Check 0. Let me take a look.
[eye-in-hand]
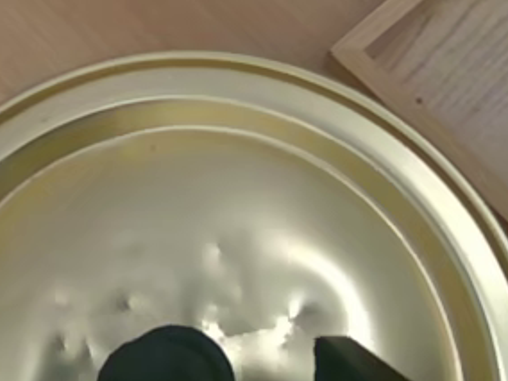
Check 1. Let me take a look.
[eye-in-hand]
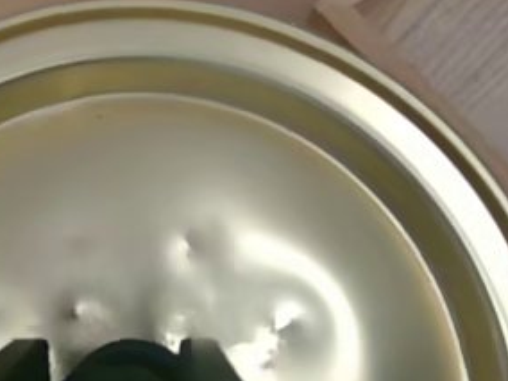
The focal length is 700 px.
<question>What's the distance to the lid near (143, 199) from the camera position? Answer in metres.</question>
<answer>0.137 m</answer>
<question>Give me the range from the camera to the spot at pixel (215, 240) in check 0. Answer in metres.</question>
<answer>0.169 m</answer>
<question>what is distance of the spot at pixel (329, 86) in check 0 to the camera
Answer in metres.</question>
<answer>0.176 m</answer>
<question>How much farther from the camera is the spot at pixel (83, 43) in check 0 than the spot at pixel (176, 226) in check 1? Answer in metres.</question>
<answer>0.125 m</answer>
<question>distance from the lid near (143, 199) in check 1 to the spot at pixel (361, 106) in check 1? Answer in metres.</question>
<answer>0.049 m</answer>
